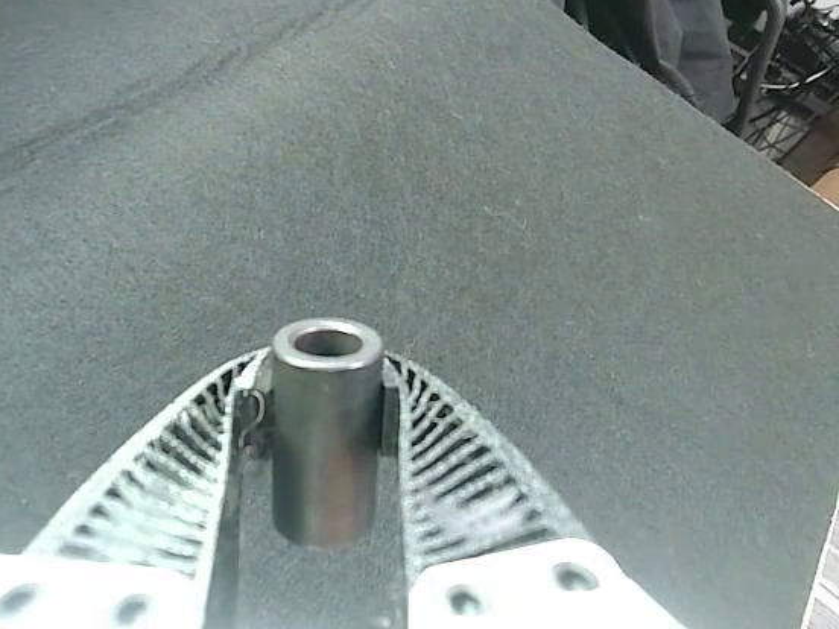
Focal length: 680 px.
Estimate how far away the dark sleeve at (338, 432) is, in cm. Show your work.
Real size: about 2.0 cm
Edges: (269, 430), (381, 434)
Size in the image = sqrt((381 - 269)^2 + (434 - 430)^2) = 112 px
Distance = focal length * real size / size in the image = 680 * 2.0 / 112 = 12.1 cm
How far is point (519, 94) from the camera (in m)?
0.347
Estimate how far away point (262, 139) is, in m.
0.284
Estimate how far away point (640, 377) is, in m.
0.261
